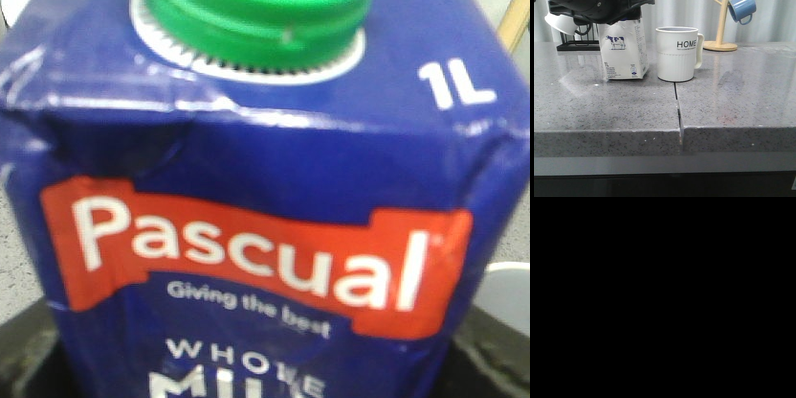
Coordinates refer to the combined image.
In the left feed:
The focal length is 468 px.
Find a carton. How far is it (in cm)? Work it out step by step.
Position in the image: (255, 158)
Opposite edges: (7, 196), (519, 196)
Size in the image = 519 - 7 = 512 px
Actual size ~ 5.9 cm
Depth = focal length * actual size / size in the image = 468 * 5.9 / 512 = 5.4 cm
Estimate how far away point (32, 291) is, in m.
0.259
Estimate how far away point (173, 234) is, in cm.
5.8
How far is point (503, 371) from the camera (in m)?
0.067
